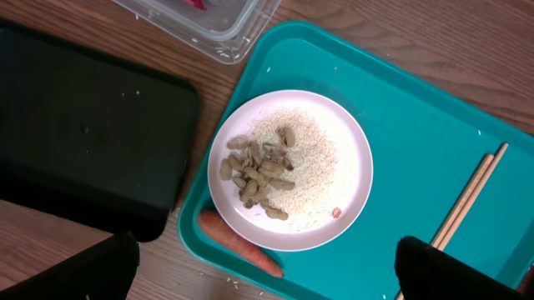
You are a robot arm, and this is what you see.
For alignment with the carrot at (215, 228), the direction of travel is left.
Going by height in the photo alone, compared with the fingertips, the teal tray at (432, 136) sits higher.
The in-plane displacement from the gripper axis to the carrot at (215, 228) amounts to 0.059m to the left and 0.146m down.
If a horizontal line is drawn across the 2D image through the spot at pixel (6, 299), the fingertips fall above it.
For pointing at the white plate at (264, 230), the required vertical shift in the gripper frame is down.
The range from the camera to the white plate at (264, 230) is 0.331m.
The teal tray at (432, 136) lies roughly 0.302m from the fingertips.
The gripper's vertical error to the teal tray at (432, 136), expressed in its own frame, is 0.053m down.
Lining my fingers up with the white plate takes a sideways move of 0.004m to the left.
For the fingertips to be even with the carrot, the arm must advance 0.170m.
